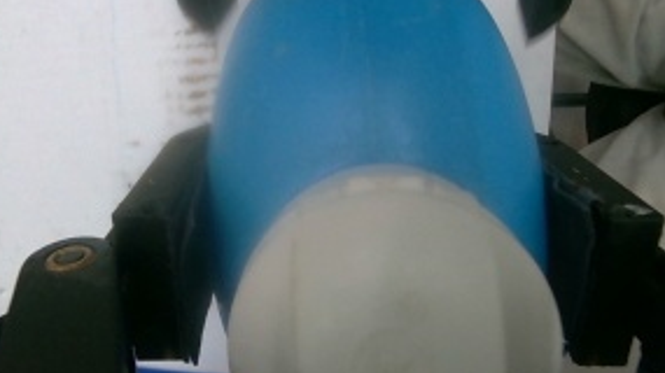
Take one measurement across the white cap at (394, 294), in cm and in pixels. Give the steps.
True span ≈ 4.1 cm
Edges: (236, 294), (551, 294)
Span in pixels = 551 − 236 = 315 px
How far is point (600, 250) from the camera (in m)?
0.07
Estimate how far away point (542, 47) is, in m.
0.32
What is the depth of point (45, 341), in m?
0.06
